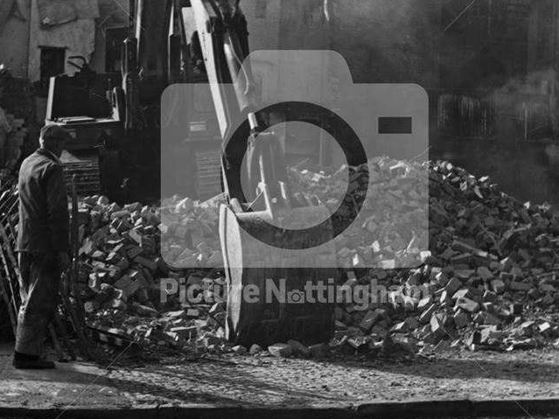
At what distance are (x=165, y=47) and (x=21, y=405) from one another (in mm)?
18610

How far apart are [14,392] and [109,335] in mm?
4303

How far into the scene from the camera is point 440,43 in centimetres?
6476

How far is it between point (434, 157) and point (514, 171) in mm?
3027

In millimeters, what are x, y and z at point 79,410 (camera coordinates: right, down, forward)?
(-1211, 1216, 12122)

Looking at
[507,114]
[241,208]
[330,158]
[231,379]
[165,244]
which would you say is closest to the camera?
[231,379]

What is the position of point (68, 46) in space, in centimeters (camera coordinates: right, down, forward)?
(-543, -419, 5149)

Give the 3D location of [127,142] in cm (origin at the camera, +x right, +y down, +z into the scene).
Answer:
(-261, -116, 3432)

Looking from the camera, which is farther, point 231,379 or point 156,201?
point 156,201

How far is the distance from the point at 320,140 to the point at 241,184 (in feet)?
87.0

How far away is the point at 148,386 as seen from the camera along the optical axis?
14.2 meters

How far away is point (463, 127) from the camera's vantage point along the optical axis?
6467 centimetres

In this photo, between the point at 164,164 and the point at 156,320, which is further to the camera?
the point at 164,164

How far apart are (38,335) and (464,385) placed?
3.30 m

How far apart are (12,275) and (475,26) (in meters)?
49.2

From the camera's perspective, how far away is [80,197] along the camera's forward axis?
32.8 metres

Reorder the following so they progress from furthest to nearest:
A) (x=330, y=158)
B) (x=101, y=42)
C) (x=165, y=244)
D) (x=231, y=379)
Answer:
1. (x=101, y=42)
2. (x=330, y=158)
3. (x=165, y=244)
4. (x=231, y=379)

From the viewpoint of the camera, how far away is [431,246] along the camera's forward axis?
26402 mm

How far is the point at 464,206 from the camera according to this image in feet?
97.2

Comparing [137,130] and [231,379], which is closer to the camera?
[231,379]

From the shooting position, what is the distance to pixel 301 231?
18316 mm

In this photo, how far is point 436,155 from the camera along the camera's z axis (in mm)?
63289

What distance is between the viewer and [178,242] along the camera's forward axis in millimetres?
25895
